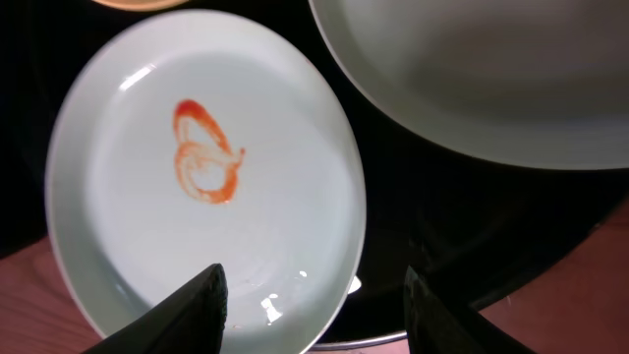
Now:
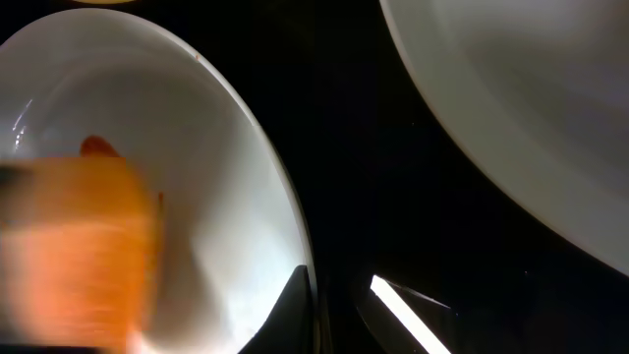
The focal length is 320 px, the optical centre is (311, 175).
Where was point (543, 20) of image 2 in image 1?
[399, 20]
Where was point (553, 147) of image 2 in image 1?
[409, 89]
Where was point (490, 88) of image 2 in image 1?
[376, 58]
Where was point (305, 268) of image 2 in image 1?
on the gripper
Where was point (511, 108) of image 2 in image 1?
[387, 69]
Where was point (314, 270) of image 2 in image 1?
on the gripper
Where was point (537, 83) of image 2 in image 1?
[399, 55]
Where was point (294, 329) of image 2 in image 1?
on the gripper
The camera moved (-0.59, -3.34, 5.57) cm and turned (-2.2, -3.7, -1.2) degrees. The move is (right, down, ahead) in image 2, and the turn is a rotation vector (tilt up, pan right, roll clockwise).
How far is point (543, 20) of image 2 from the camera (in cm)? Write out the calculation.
Same point in image 1: (399, 20)
Lens distortion: small
Without the rotation = (399, 20) rotated by (2.2, 3.7, 1.2) degrees = (427, 3)
Disparity in x = 427 − 543 = -116 px
Pixels from centre = 427 − 311 = 116 px
Depth = (focal length × move right − pixels from centre × move ahead) / disparity = (320 × (-0.59) − 116 × 5.57) / (-116) = (-188.8 − 646.12) / (-116) = -834.92 / (-116) = 7.2 cm
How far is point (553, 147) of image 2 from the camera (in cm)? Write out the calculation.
Same point in image 1: (409, 89)
Lens distortion: small
Without the rotation = (409, 89) rotated by (2.2, 3.7, 1.2) degrees = (435, 76)
Disparity in x = 435 − 553 = -118 px
Pixels from centre = 435 − 311 = 124 px
Depth = (focal length × move right − pixels from centre × move ahead) / disparity = (320 × (-0.59) − 124 × 5.57) / (-118) = (-188.8 − 690.68) / (-118) = -879.48 / (-118) = 7.5 cm
